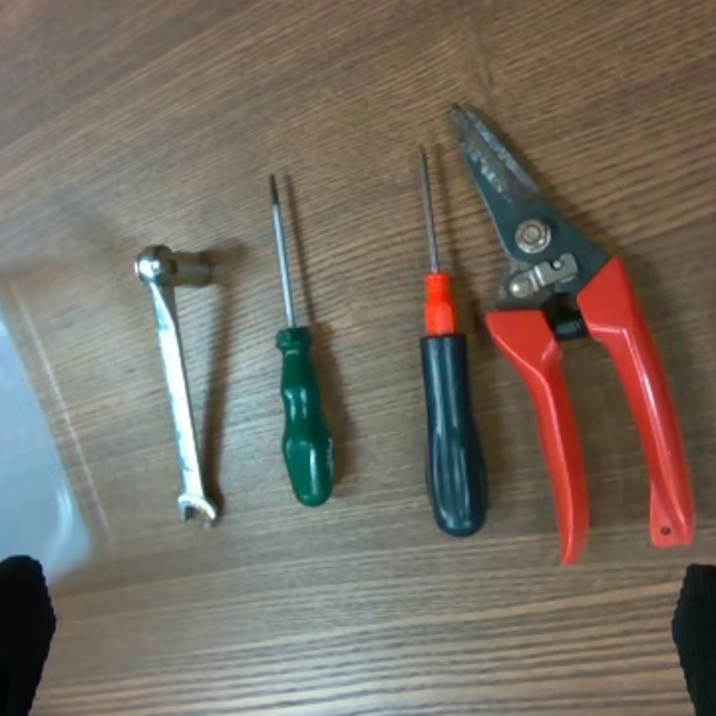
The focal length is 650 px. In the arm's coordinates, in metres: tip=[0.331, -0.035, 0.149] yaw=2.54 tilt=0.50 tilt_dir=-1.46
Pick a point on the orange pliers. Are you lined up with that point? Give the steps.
Orange pliers: at (563, 297)
Where the gripper would land: (506, 424)
Gap right in the picture ≈ 0.020 m
Gap up in the picture ≈ 0.048 m
Picture right, in the arm's axes = (cos(yaw), sin(yaw)) = (cos(2.54), sin(2.54)) = (-0.824, 0.566)
Picture up, in the arm's axes = (-sin(yaw), cos(yaw)) = (-0.566, -0.824)
Move = gap right · picture right + gap up · picture up = 0.020 · (-0.824, 0.566) + 0.048 · (-0.566, -0.824) = (-0.044, -0.028) m
New position = tip + move = (0.331, -0.035) + (-0.044, -0.028) = (0.287, -0.063) m
Distance to move = √((-0.044)² + (-0.028)²) = 0.052 m
Lined up (within 0.02 m)? 0.052 ≥ 0.02, so no
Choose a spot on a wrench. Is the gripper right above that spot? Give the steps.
Wrench: at (166, 269)
Where the gripper would land: (506, 424)
Gap right in the picture ≈ -0.134 m
Gap up in the picture ≈ 0.059 m
Picture right, in the arm's axes = (cos(yaw), sin(yaw)) = (cos(2.54), sin(2.54)) = (-0.824, 0.566)
Picture up, in the arm's axes = (-sin(yaw), cos(yaw)) = (-0.566, -0.824)
Move = gap right · picture right + gap up · picture up = -0.134 · (-0.824, 0.566) + 0.059 · (-0.566, -0.824) = (0.077, -0.124) m
New position = tip + move = (0.331, -0.035) + (0.077, -0.124) = (0.408, -0.159) m
Distance to move = √(0.077² + (-0.124)²) = 0.146 m
Lined up (within 0.02 m)? 0.146 ≥ 0.02, so no
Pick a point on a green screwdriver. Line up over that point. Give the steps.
Green screwdriver: at (309, 440)
Where the gripper would land: (506, 424)
Gap right in the picture ≈ -0.075 m
Gap up in the picture ≈ -0.009 m
Picture right, in the arm's axes = (cos(yaw), sin(yaw)) = (cos(2.54), sin(2.54)) = (-0.824, 0.566)
Picture up, in the arm's axes = (-sin(yaw), cos(yaw)) = (-0.566, -0.824)
Move = gap right · picture right + gap up · picture up = -0.075 · (-0.824, 0.566) + (-0.009) · (-0.566, -0.824) = (0.067, -0.035) m
New position = tip + move = (0.331, -0.035) + (0.067, -0.035) = (0.398, -0.070) m
Distance to move = √(0.067² + (-0.035)²) = 0.076 m
Lined up to begin with (within 0.02 m)? 0.076 ≥ 0.02, so no
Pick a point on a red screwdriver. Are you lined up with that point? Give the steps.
Red screwdriver: at (454, 466)
Where the gripper would land: (506, 424)
Gap right in the picture ≈ -0.016 m
Gap up in the picture ≈ -0.014 m
Picture right, in the arm's axes = (cos(yaw), sin(yaw)) = (cos(2.54), sin(2.54)) = (-0.824, 0.566)
Picture up, in the arm's axes = (-sin(yaw), cos(yaw)) = (-0.566, -0.824)
Move = gap right · picture right + gap up · picture up = -0.016 · (-0.824, 0.566) + (-0.014) · (-0.566, -0.824) = (0.021, 0.002) m
New position = tip + move = (0.331, -0.035) + (0.021, 0.002) = (0.352, -0.033) m
Distance to move = √(0.021² + 0.002²) = 0.021 m
Lined up (within 0.02 m)? 0.021 ≥ 0.02, so no
